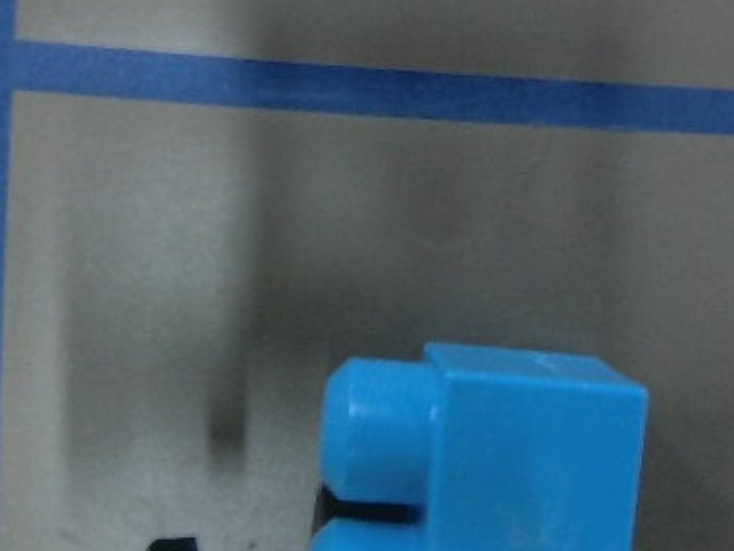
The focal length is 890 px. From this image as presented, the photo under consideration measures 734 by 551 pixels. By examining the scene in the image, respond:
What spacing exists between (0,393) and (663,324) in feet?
0.455

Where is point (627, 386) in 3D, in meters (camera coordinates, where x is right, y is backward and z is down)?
(0.047, -0.161, 0.020)

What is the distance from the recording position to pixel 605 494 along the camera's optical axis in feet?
0.528

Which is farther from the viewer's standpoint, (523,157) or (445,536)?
(523,157)

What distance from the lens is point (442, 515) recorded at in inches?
6.32

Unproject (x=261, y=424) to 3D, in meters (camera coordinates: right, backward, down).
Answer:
(-0.022, -0.190, 0.031)

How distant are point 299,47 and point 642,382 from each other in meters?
0.102

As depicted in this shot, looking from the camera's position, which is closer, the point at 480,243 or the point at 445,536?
the point at 445,536

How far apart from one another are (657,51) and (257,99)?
8.5cm

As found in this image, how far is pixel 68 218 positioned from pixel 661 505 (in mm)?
140

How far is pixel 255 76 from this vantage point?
182 mm

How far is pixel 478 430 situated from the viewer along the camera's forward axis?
0.159 metres

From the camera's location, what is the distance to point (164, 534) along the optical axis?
19.1 centimetres

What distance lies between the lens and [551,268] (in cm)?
18.9

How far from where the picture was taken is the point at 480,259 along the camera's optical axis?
18.8 cm

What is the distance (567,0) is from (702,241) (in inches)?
2.33

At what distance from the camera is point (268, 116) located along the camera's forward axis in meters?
0.183

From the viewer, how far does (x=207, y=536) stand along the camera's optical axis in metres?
0.191

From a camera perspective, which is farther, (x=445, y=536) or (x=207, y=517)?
(x=207, y=517)

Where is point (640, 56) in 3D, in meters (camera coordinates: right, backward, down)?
(0.058, -0.185, -0.046)

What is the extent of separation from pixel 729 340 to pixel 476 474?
0.233 feet
